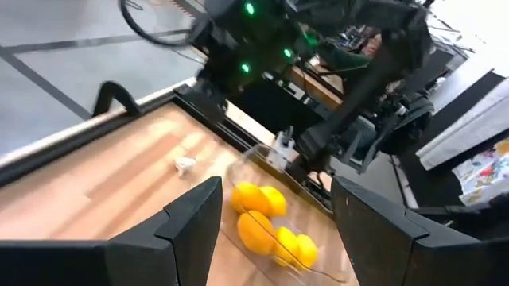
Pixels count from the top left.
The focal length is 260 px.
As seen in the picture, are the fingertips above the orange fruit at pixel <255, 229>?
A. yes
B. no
A. yes
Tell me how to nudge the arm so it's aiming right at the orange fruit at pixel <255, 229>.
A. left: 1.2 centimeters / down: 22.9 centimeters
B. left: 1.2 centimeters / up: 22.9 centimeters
A. left: 1.2 centimeters / down: 22.9 centimeters
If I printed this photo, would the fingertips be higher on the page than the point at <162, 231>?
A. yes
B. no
A. yes
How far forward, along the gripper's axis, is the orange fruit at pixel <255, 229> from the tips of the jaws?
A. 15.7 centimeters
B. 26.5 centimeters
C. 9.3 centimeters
B. 26.5 centimeters
